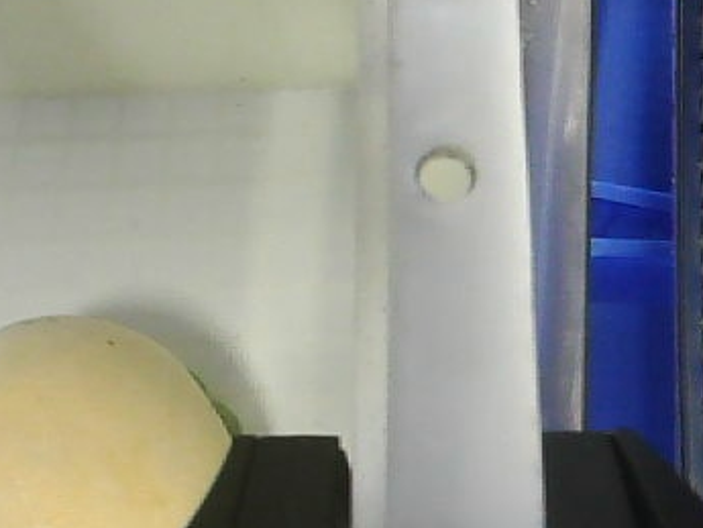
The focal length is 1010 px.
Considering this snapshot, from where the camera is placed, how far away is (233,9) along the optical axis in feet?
0.98

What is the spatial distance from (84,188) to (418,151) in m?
0.27

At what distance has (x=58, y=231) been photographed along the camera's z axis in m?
0.34

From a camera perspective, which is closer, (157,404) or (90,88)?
(157,404)

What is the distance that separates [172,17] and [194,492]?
0.14 metres

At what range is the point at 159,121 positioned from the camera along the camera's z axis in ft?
1.16

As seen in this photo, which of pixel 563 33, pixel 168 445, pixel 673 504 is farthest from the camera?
pixel 563 33

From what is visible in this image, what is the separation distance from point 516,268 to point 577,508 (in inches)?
0.91

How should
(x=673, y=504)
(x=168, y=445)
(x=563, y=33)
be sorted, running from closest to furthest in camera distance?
(x=673, y=504), (x=168, y=445), (x=563, y=33)

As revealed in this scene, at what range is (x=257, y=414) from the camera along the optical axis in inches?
12.23

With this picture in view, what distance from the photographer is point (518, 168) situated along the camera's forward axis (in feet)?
0.32

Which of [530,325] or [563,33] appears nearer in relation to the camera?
[530,325]

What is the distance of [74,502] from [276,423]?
7.6cm

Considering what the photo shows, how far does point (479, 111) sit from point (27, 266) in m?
0.27

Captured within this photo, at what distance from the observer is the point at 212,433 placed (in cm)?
26.7

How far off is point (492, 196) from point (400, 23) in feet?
0.07

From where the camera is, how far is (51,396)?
0.26m

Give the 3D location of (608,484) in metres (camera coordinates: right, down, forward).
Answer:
(0.025, 0.021, 0.097)

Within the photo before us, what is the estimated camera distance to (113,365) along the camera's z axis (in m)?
0.26

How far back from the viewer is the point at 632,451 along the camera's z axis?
0.10 meters

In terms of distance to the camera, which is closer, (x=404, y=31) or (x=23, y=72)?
(x=404, y=31)

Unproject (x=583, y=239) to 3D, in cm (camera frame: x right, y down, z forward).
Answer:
(7.1, -0.7, 30.1)

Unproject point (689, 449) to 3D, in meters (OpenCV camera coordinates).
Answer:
(0.127, 0.070, 0.374)
